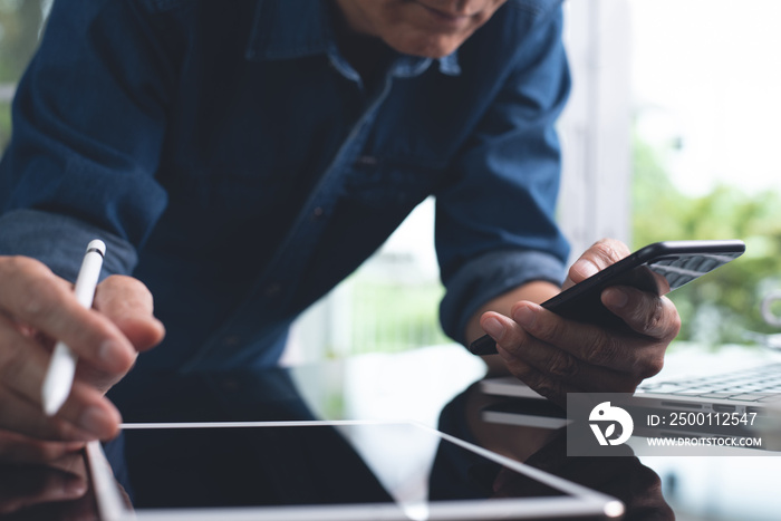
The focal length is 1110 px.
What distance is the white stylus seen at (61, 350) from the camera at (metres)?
0.740
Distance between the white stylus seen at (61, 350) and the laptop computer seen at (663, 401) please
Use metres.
0.504
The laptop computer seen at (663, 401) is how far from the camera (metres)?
0.951
